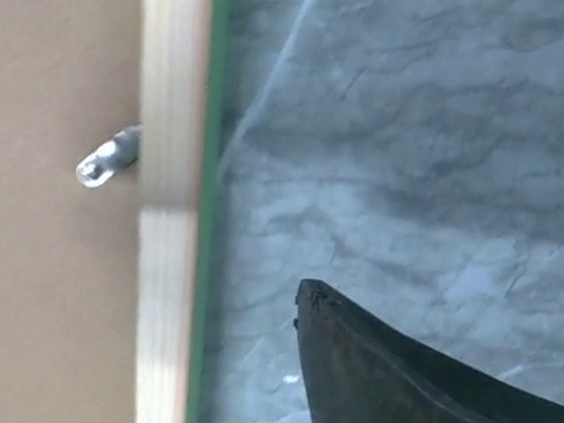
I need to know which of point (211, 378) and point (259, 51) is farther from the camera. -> point (211, 378)
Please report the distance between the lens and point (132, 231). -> 0.188 meters
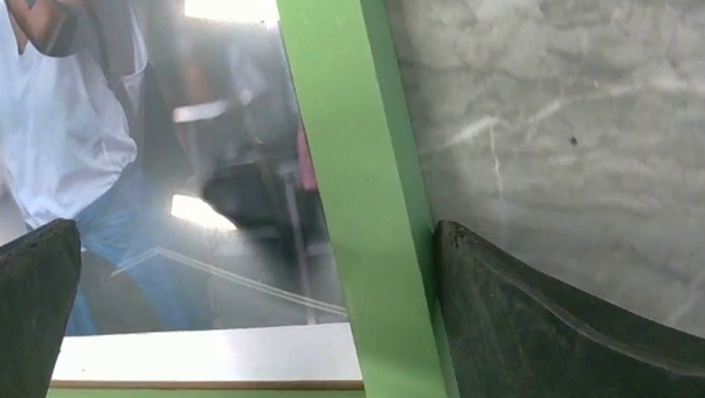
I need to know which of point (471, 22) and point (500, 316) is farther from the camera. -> point (471, 22)
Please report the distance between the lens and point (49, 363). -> 0.125 meters
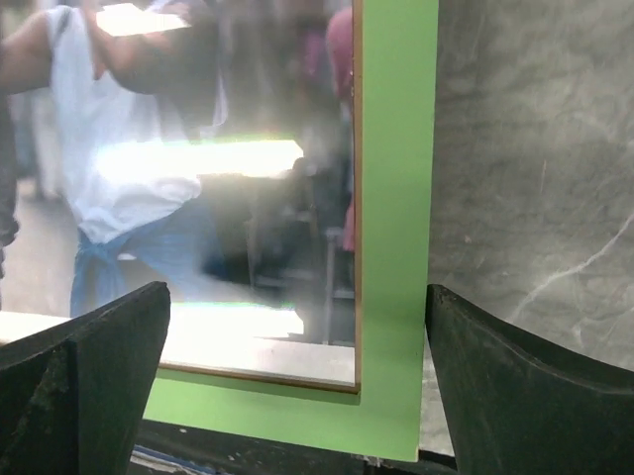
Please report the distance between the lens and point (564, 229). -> 0.173 meters
